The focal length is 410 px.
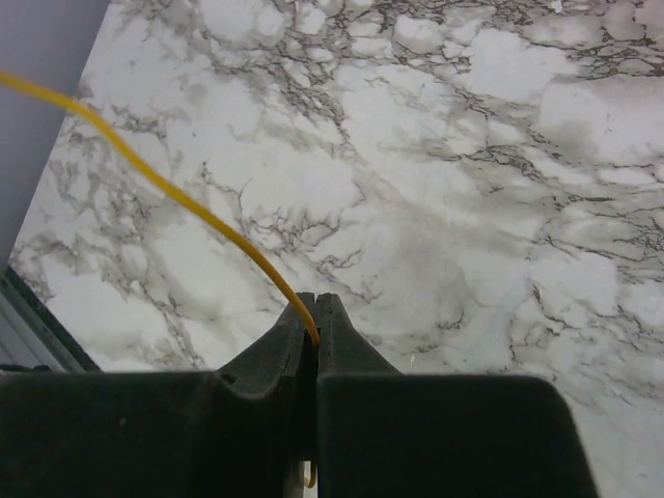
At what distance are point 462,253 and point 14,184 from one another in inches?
21.52

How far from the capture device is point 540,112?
9.16 inches

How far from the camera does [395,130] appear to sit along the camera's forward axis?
0.274m

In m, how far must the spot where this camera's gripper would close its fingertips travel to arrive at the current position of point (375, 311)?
0.121

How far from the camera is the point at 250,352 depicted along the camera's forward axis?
0.299ft

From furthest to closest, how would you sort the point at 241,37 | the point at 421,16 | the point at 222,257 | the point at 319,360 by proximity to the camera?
the point at 241,37, the point at 222,257, the point at 421,16, the point at 319,360

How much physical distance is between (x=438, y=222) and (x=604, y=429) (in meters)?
0.138

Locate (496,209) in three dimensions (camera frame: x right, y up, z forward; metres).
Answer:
(0.094, 0.025, 0.237)

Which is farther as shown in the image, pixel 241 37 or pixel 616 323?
pixel 241 37

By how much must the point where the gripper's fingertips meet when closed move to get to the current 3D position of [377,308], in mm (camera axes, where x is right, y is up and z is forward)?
(33, -18, 115)

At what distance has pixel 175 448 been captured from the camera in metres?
0.031

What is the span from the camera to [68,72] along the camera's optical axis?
0.492 meters

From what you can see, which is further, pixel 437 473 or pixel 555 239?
pixel 555 239

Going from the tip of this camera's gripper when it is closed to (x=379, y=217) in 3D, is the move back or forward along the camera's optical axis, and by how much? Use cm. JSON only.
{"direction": "forward", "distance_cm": 12.2}

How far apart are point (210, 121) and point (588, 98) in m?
0.286

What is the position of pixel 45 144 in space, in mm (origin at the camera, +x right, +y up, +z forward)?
(-363, 133, 504)

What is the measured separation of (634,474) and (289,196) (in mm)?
258

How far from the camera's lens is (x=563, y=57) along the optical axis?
231mm

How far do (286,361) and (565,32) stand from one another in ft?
0.831

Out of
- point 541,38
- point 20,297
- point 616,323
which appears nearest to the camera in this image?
point 616,323

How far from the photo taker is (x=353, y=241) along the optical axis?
27.8 cm

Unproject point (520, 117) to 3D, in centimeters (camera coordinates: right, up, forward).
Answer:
(10.9, 7.8, 23.8)

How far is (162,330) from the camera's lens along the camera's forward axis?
353 millimetres

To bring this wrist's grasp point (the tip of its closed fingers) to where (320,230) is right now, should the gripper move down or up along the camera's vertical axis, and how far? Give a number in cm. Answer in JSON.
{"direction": "up", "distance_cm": 3.4}

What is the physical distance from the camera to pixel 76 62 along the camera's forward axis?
0.493m

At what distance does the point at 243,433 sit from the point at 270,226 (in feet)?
0.892

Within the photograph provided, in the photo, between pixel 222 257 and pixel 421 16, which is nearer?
pixel 421 16
